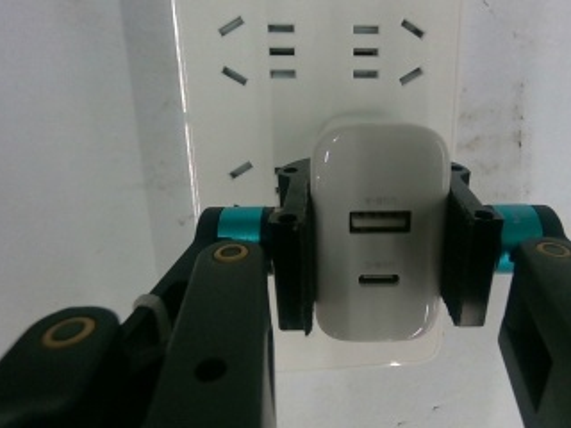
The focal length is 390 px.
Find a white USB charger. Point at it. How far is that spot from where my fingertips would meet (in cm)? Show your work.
Where the fingertips would meet: pixel (369, 236), depth ≈ 11.2 cm
White USB charger: pixel (373, 236), depth ≈ 9.3 cm
Ahead = object depth - fingertip depth = 9.3 - 11.2 = -1.9 cm
Right of the fingertips ≈ 0.0 cm
Down from the fingertips ≈ -0.1 cm
Distance = √(ahead² + right² + down²) = √((-1.9)² + 0.0² + (-0.1)²) = 1.9 cm
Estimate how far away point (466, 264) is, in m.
0.08
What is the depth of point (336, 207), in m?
0.09
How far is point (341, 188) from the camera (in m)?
0.09
